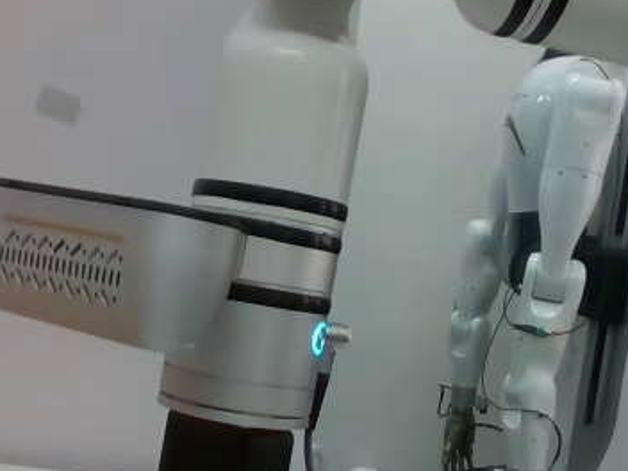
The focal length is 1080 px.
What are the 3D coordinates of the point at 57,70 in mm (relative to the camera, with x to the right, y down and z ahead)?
(-180, -116, 773)

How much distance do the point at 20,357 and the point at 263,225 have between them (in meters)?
0.470

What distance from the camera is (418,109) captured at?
2.576 metres

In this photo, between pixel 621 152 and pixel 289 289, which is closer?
pixel 289 289

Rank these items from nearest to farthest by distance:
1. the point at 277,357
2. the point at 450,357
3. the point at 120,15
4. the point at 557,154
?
the point at 277,357, the point at 120,15, the point at 557,154, the point at 450,357

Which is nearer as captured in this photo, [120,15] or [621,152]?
[120,15]

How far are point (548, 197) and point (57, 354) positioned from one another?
1238mm

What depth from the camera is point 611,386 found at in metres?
2.025

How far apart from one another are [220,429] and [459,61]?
226.5 cm

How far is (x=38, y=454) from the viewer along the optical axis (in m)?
0.797

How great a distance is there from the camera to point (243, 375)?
0.366 metres

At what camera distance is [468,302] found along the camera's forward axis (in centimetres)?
234.5

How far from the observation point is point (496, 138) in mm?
2565

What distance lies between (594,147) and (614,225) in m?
0.242

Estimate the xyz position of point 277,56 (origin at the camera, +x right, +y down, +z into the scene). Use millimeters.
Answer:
(-13, -64, 397)

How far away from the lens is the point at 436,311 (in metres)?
2.617

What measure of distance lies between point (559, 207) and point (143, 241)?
1579 mm

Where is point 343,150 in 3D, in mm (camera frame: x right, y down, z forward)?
(11, -31, 404)

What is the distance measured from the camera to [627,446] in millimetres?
2014

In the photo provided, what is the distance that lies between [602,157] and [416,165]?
0.743 m

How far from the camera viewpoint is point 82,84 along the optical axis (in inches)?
30.47

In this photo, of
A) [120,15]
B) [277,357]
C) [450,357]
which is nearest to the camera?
[277,357]
